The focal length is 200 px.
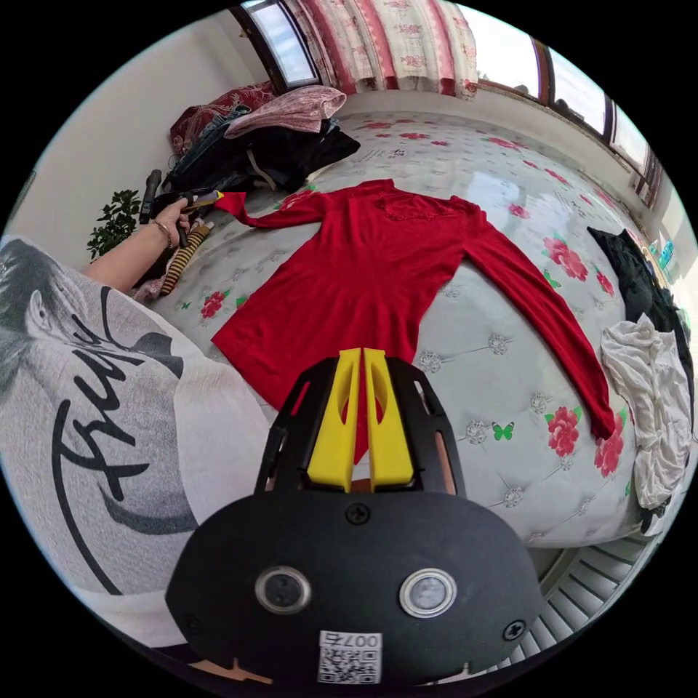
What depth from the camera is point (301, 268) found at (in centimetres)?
55.9

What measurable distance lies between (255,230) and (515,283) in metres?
0.970

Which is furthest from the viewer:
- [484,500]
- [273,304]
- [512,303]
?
[273,304]

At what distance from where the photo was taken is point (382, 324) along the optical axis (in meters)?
0.446

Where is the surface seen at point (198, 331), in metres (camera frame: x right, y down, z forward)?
(-0.521, -0.079, 0.594)

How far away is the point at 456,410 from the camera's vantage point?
36.3cm

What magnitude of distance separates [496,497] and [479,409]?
191 mm

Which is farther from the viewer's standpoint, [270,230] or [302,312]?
[270,230]

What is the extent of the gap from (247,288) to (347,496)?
0.703 meters

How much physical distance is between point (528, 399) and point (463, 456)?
196mm

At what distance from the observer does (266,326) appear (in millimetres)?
520

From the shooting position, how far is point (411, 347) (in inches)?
16.55

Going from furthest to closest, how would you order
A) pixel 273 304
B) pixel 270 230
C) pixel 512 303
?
pixel 270 230
pixel 273 304
pixel 512 303

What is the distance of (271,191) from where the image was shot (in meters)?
0.860

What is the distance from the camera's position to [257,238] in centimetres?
70.7

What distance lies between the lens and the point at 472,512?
40 mm

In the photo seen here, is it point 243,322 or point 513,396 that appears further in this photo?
point 243,322

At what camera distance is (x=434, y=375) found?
1.298 feet

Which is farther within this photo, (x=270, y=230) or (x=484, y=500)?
(x=270, y=230)

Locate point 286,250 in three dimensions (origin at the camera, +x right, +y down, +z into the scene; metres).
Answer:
(-0.214, -0.358, 0.628)

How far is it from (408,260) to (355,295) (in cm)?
17.6

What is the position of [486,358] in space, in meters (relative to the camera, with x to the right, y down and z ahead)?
(0.300, 0.007, 0.382)

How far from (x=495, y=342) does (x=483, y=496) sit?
0.326m
